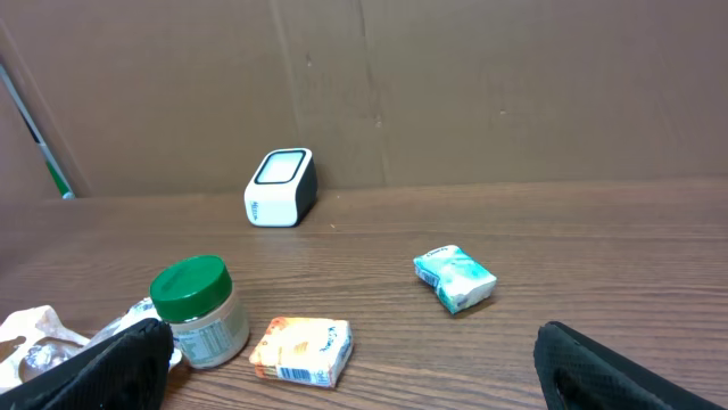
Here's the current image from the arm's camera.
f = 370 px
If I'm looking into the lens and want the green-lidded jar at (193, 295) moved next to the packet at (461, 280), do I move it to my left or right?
left
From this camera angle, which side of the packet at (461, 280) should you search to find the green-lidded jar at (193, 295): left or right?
left
